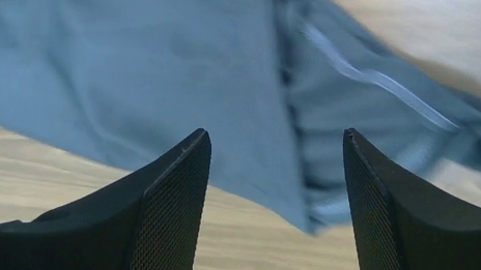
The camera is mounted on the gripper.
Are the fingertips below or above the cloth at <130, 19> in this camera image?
In the camera image, the fingertips are below the cloth at <130, 19>.

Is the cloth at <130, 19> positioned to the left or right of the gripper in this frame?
I'd say left.

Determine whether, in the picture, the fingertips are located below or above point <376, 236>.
The fingertips appear above point <376, 236> in the picture.

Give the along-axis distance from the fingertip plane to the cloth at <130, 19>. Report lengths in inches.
3.6in.

